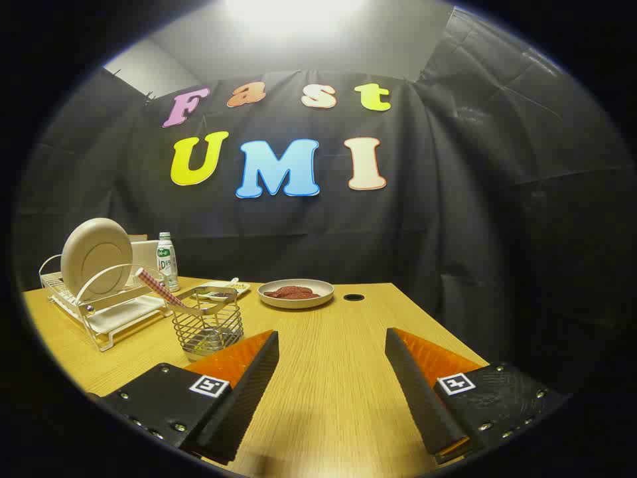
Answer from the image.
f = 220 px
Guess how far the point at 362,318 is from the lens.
37.4 centimetres
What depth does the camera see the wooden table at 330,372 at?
21.1 centimetres
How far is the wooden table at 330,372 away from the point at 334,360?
2.7 centimetres
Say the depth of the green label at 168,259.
53.1 centimetres
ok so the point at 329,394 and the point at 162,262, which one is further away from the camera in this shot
the point at 162,262
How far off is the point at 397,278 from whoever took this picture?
83.8 centimetres
